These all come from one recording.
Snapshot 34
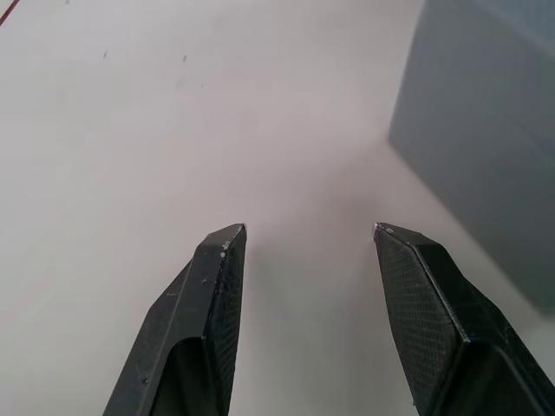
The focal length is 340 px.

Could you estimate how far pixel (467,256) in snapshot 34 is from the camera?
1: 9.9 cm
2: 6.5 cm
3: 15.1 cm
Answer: 1: 9.9 cm
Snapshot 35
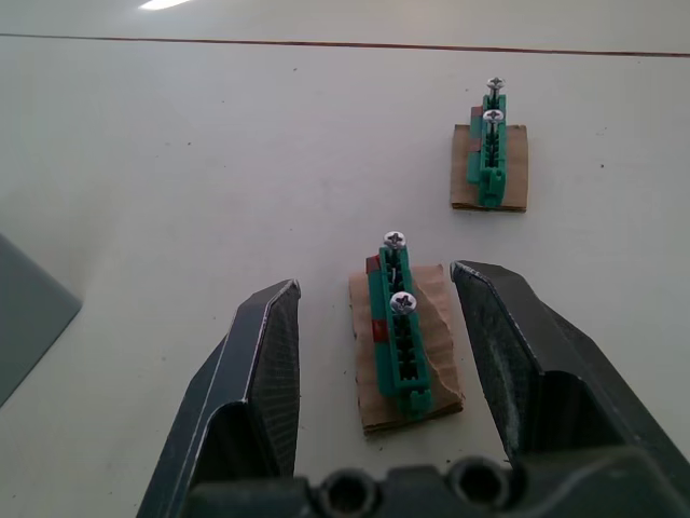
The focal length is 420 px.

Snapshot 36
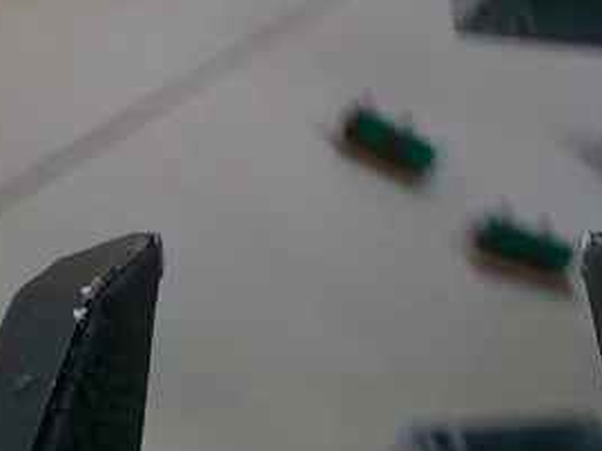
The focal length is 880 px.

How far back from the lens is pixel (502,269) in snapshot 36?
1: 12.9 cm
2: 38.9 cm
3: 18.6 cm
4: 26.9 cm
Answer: 2: 38.9 cm
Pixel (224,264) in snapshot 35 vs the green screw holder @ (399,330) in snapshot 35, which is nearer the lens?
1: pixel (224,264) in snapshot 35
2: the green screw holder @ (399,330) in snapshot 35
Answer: 2: the green screw holder @ (399,330) in snapshot 35
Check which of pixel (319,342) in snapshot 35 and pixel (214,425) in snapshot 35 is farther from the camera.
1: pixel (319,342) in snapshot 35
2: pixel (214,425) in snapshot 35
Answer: 1: pixel (319,342) in snapshot 35
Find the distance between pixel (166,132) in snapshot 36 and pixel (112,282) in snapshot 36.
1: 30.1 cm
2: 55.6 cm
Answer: 1: 30.1 cm
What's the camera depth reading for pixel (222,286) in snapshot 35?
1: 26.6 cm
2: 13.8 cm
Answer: 2: 13.8 cm
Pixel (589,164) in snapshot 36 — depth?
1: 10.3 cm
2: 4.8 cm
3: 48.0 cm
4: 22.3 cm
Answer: 3: 48.0 cm
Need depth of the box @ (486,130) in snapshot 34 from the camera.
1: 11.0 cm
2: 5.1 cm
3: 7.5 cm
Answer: 3: 7.5 cm
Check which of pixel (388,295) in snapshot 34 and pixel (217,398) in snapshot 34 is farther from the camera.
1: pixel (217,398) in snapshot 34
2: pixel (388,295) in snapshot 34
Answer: 2: pixel (388,295) in snapshot 34
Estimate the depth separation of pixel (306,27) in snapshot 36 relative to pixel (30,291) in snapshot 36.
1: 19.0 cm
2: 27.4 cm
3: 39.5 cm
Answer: 3: 39.5 cm
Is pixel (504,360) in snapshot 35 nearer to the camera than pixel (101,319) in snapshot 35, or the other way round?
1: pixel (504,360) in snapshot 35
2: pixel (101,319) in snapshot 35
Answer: 1: pixel (504,360) in snapshot 35
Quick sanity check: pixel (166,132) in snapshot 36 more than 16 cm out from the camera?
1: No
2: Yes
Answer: 2: Yes
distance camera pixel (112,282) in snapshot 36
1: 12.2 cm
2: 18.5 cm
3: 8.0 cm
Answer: 3: 8.0 cm
